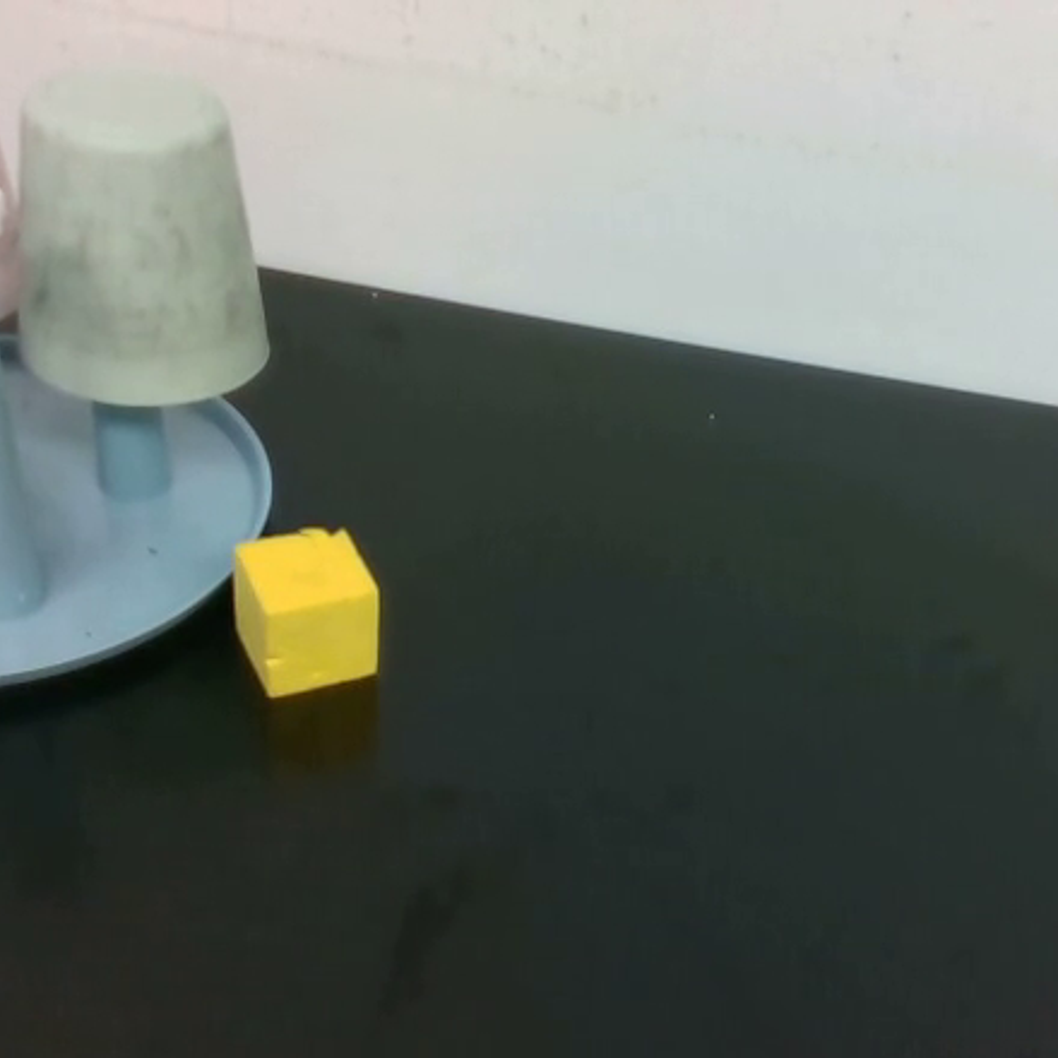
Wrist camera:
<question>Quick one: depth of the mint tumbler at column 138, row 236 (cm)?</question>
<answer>35.0 centimeters.</answer>
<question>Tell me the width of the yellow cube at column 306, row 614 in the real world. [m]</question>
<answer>0.039 meters.</answer>
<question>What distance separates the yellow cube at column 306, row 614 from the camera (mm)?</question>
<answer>362 millimeters.</answer>
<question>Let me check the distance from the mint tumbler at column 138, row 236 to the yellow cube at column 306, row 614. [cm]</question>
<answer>9.8 centimeters.</answer>
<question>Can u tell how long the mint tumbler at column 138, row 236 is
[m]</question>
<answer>0.083 meters.</answer>
